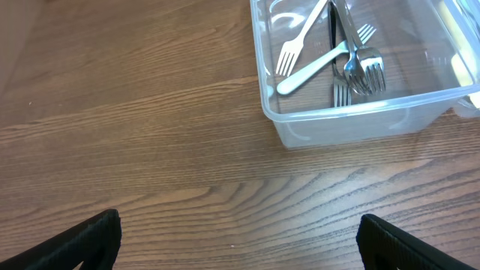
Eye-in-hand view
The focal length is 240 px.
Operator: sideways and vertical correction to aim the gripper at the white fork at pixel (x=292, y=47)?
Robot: Roughly 7.4 cm to the right and 3.3 cm up.
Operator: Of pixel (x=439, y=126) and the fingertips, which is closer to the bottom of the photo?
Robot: The fingertips are nearer the bottom of the photo than pixel (x=439, y=126).
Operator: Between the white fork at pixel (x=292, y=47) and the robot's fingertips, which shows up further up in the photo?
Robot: In the photo, the white fork at pixel (x=292, y=47) appears further up.
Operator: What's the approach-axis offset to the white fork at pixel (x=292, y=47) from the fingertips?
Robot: Still 29.2 cm.
